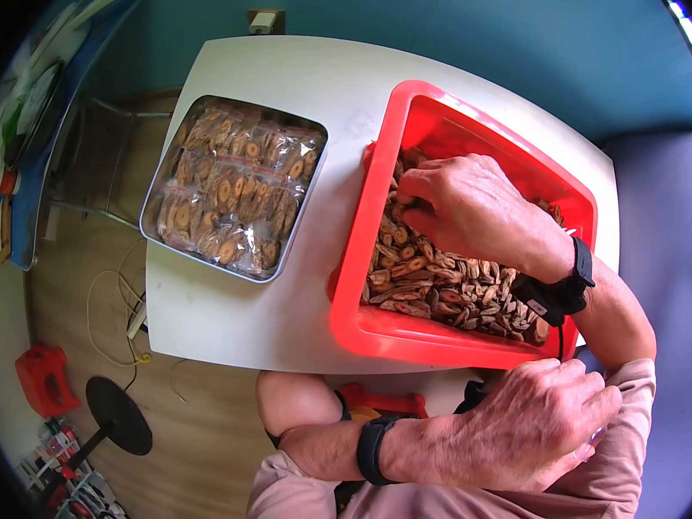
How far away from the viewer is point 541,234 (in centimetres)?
16.4

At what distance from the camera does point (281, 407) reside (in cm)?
28.5

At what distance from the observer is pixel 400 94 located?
0.605 ft

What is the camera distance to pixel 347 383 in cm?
76.3

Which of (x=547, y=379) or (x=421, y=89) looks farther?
(x=421, y=89)

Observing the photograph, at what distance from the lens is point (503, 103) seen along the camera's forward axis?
353mm

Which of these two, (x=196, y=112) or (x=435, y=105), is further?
(x=196, y=112)

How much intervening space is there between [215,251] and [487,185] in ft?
0.93

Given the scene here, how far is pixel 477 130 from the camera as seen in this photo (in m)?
0.21

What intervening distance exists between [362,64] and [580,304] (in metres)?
0.41

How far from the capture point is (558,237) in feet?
0.54

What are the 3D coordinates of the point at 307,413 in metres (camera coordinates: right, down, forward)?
(-0.050, 0.191, 0.288)

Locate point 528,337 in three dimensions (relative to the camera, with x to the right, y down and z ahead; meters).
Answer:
(0.228, 0.097, 0.264)

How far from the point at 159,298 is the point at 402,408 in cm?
69.9

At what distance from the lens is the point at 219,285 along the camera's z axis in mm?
297

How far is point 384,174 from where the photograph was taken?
7.31 inches

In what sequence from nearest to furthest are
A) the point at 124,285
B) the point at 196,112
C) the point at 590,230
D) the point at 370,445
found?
1. the point at 370,445
2. the point at 590,230
3. the point at 196,112
4. the point at 124,285

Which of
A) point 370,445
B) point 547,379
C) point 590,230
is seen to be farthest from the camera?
point 590,230

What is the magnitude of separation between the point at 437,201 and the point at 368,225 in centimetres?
5.5

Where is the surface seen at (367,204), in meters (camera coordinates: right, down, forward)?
(0.015, -0.039, 0.184)

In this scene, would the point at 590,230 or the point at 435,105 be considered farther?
the point at 590,230

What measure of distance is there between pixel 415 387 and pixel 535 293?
76.7cm

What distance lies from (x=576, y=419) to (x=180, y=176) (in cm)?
42.7
